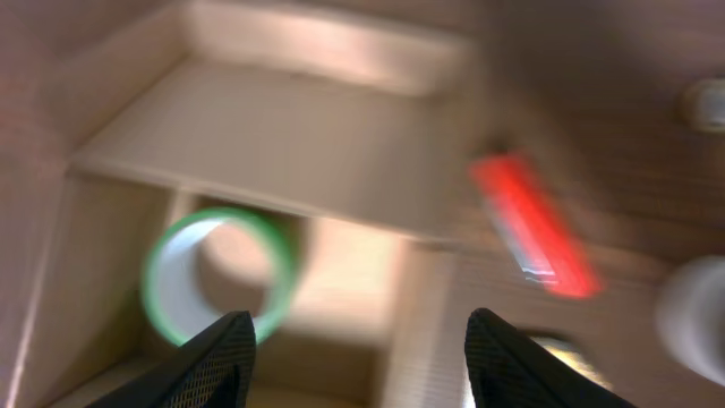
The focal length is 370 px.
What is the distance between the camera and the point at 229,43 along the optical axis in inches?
11.40

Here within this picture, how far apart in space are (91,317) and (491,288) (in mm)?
273

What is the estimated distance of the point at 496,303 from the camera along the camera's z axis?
0.279m

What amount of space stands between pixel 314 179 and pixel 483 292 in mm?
167

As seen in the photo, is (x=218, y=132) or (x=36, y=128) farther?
(x=36, y=128)

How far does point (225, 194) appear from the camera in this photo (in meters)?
0.190

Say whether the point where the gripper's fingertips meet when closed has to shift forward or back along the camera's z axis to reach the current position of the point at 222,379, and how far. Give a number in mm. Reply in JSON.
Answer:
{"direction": "back", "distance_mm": 18}

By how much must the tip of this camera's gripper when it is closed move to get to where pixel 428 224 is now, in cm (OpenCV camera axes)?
(3.5, -2.4, 8.8)

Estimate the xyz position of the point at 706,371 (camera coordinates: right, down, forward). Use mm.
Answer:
(244, 118, 257)

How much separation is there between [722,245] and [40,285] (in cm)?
45.1

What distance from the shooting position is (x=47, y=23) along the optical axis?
299 millimetres

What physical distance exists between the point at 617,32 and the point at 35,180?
0.479 meters

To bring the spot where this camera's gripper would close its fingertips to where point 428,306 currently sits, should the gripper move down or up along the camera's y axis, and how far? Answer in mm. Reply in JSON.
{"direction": "down", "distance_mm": 45}

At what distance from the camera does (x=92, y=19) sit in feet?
0.979

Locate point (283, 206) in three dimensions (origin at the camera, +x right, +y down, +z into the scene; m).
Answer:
(-0.038, 0.002, 0.187)

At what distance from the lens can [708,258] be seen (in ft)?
0.904

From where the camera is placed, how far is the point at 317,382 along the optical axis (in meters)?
0.280

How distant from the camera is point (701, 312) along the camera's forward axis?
26.2cm

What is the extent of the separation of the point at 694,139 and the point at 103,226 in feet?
1.384

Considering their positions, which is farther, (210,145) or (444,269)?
(444,269)

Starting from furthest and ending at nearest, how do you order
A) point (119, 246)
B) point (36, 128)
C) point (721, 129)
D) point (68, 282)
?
point (36, 128) → point (721, 129) → point (119, 246) → point (68, 282)

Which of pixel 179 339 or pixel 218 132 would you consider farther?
pixel 179 339

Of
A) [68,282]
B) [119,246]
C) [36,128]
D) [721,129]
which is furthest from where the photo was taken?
[36,128]

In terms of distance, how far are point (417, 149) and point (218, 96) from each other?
0.463 ft

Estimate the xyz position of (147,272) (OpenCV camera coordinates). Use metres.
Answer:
(-0.142, 0.047, 0.246)

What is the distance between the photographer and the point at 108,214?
0.224 meters

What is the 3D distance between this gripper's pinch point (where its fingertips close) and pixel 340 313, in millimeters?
194
